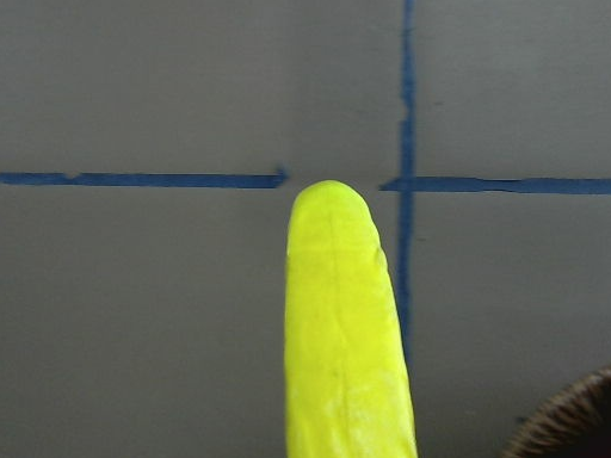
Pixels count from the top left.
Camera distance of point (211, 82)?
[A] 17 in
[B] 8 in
A
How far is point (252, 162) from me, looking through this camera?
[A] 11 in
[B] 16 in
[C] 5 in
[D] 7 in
B
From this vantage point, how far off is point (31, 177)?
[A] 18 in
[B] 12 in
A
